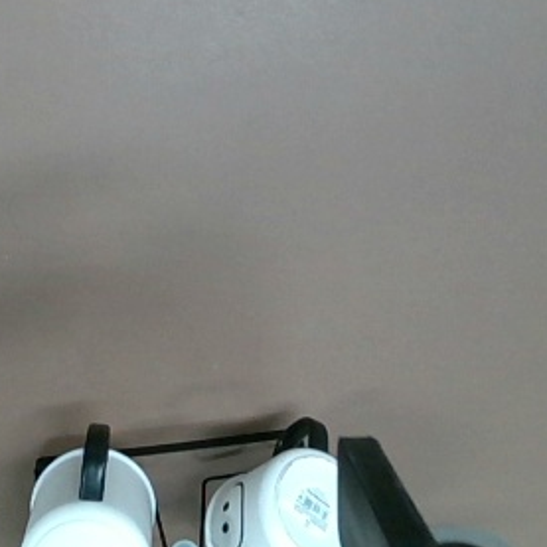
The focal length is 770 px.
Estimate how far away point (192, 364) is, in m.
0.63
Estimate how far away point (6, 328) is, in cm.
61.9
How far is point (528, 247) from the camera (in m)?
0.63
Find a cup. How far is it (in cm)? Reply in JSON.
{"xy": [91, 508], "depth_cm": 48.9}
